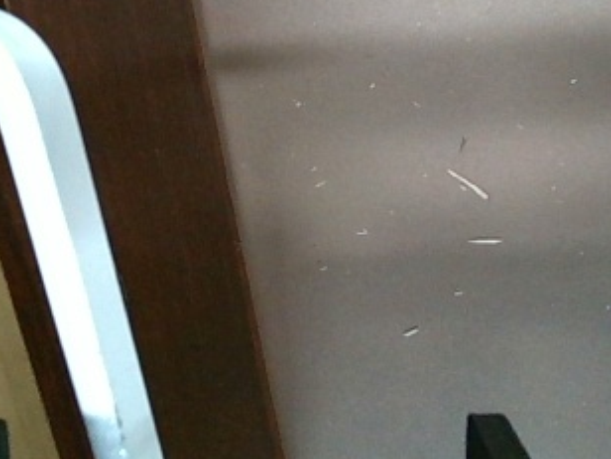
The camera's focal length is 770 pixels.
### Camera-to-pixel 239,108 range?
28 centimetres

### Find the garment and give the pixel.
Not in this picture

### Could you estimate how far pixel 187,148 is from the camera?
26 centimetres

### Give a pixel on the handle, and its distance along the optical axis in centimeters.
56,205, 13 centimetres

